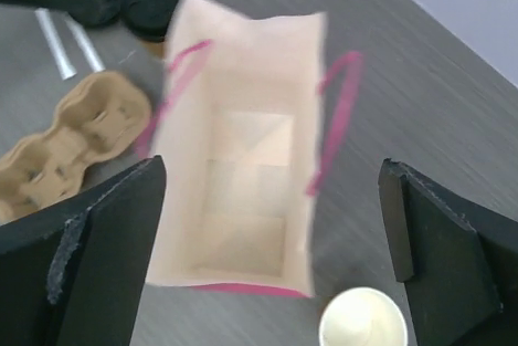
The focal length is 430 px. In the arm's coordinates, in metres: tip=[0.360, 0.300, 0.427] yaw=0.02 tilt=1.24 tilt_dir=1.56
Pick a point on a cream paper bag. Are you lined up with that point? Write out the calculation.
Cream paper bag: at (236, 140)
Going straight down, the gripper lands at: (252, 251)
Error right in the picture ≈ -0.024 m
Error up in the picture ≈ 0.136 m
Picture right, in the arm's axes = (cos(yaw), sin(yaw)) = (cos(0.02), sin(0.02)) = (1.000, 0.020)
Picture up, in the arm's axes = (-sin(yaw), cos(yaw)) = (-0.020, 1.000)
Move = error right × picture right + error up × picture up = -0.024 × (1.000, 0.020) + 0.136 × (-0.020, 1.000) = (-0.027, 0.136) m
Target = tip + move = (0.360, 0.300) + (-0.027, 0.136) = (0.333, 0.436) m
Length of the move = √((-0.027)² + 0.136²) = 0.139 m
Lined up (within 0.02 m)? 0.139 ≥ 0.02, so no
